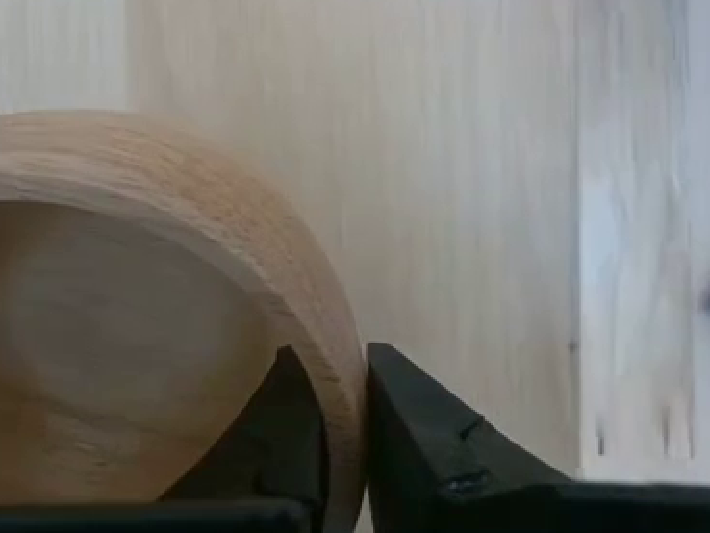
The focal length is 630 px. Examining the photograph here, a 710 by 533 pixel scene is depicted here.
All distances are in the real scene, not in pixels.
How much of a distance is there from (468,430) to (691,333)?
0.249 m

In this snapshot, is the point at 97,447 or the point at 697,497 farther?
the point at 97,447

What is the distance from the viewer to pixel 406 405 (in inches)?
3.24

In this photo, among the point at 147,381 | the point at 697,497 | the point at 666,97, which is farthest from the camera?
the point at 666,97

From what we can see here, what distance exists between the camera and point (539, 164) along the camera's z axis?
28.8 cm

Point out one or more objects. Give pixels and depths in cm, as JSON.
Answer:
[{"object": "wooden cup", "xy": [14, 337], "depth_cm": 12.0}]

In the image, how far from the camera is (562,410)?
0.290 m

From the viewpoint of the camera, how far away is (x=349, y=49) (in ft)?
0.950

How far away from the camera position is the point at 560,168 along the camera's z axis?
288 mm

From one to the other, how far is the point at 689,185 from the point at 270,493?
276mm

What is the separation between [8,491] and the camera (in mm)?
118

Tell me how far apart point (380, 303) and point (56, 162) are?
0.739ft

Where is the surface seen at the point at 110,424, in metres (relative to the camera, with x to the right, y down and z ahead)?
(-0.052, 0.034, 0.127)

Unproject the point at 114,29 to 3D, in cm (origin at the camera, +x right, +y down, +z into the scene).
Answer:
(-11.8, -11.7, 29.3)

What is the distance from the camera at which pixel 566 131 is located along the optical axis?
287 millimetres

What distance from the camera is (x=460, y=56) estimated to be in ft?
0.945

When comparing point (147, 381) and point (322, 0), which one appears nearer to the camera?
point (147, 381)

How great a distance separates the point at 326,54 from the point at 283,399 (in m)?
0.237
